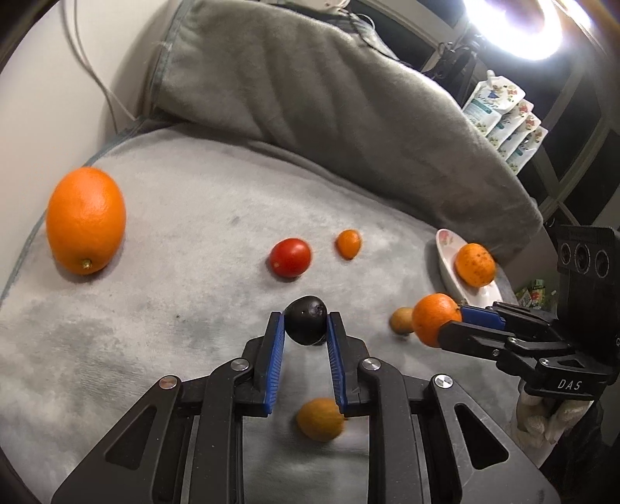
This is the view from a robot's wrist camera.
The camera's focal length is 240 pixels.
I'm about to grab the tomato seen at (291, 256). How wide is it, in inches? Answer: About 1.3 in
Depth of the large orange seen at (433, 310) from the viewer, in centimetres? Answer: About 12.9 cm
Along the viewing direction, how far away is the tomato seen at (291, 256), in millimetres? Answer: About 173 mm
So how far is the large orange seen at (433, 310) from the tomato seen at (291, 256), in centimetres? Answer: About 10.5 cm
